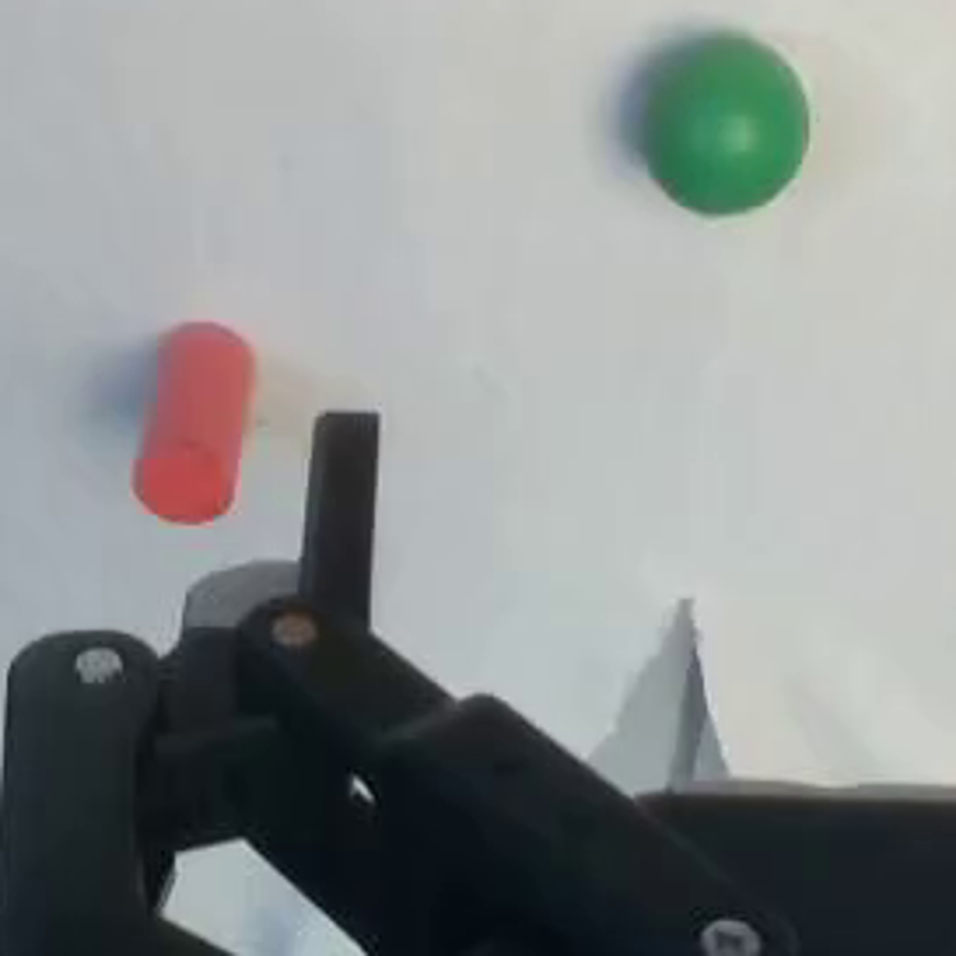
Could you tell me the width of the upright red cylinder near (197,418) (cm)? Leave out the unit.
3.1
Next, the distance between the upright red cylinder near (197,418) and the green ball near (730,117). (in cm) Leave out the unit.
16.7
